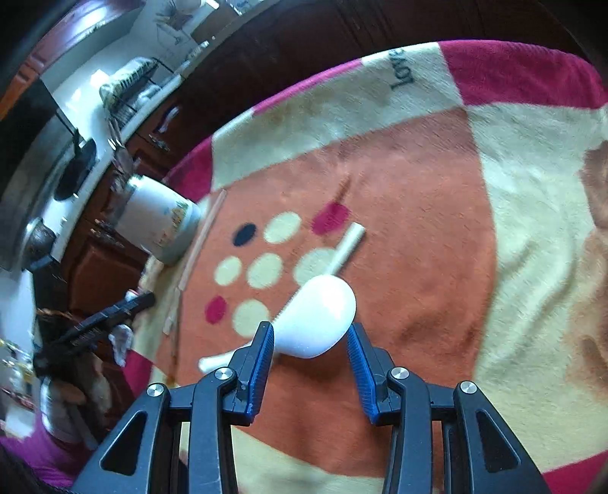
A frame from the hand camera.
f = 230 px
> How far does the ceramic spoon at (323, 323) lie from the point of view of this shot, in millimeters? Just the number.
126
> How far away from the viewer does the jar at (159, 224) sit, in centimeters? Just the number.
26.9
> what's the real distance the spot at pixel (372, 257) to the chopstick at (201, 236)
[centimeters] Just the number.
23.9
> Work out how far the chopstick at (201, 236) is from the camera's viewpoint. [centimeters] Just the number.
29.3
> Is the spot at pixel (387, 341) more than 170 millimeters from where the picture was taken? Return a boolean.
false
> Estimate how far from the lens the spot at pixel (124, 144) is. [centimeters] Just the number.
61.0
